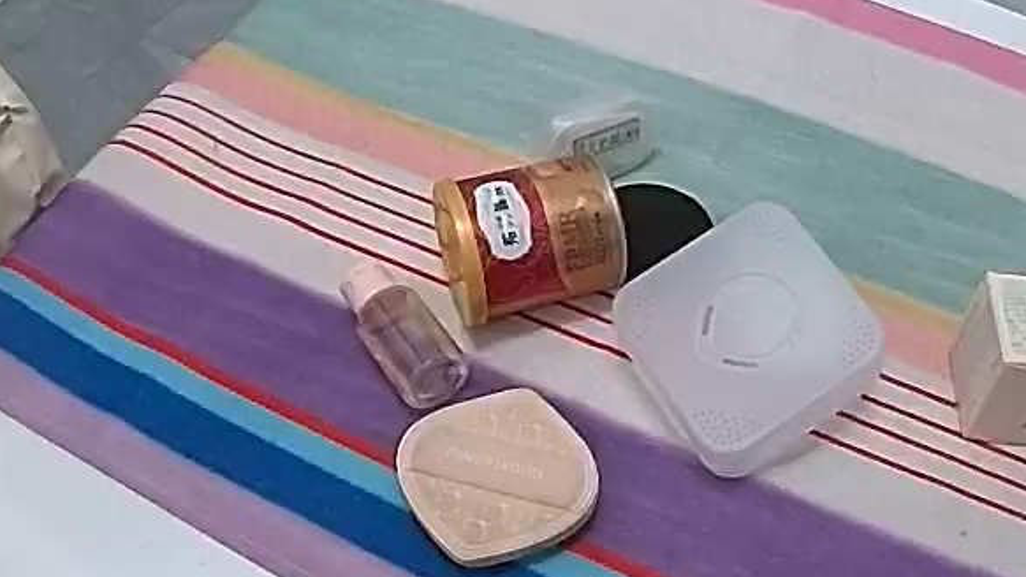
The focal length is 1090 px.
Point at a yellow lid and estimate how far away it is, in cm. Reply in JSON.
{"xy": [458, 254], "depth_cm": 39.5}
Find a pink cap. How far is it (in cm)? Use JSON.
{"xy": [366, 287], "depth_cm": 41.0}
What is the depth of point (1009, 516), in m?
0.374
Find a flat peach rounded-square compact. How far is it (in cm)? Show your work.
Pixel: (493, 472)
Edge pixels: (410, 509), (590, 449)
Size in the image = √((590 − 410)² + (509 − 449)²) = 190 px
Real size ≈ 6.5 cm
Distance from the camera = focal length × real size ÷ size in the image = 1090 × 6.5 ÷ 190 = 37.3 cm
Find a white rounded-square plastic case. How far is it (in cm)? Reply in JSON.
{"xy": [752, 333], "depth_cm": 38.0}
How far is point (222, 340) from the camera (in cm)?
42.1
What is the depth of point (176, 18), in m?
1.292
